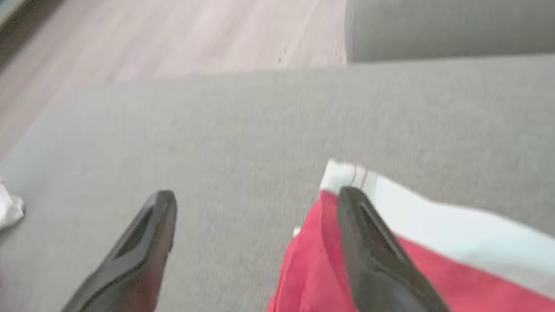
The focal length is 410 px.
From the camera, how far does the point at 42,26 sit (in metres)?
1.906

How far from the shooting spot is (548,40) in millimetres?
386

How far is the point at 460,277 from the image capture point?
151mm

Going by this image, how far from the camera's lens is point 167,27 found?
134.4cm

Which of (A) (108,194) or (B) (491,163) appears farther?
(A) (108,194)

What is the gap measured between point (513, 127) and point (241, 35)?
0.983 m

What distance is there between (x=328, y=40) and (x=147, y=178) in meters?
0.739

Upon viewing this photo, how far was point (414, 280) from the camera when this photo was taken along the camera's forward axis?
0.077 meters

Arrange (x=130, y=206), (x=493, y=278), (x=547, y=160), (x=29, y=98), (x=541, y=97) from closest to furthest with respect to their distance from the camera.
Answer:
(x=493, y=278), (x=547, y=160), (x=541, y=97), (x=130, y=206), (x=29, y=98)

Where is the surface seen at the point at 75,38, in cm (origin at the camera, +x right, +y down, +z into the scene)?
(-82.9, -48.4, 163.4)

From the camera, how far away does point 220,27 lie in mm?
1204

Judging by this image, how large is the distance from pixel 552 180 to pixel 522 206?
0.069ft

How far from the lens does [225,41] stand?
1.147m

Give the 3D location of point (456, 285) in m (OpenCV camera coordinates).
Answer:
(0.065, 0.047, 0.150)

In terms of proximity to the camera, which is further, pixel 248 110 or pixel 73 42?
pixel 73 42

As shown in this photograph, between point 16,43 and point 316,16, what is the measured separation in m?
1.628

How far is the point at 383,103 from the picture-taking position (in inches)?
11.32

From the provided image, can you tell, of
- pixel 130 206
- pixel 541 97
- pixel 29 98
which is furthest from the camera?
pixel 29 98

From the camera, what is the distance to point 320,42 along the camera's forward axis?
97.6 cm

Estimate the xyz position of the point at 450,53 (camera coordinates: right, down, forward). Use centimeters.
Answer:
(17.6, -10.5, 43.3)

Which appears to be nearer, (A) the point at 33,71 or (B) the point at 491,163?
(B) the point at 491,163

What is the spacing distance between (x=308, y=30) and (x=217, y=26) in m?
0.330

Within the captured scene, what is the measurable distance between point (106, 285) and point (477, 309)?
0.125 m
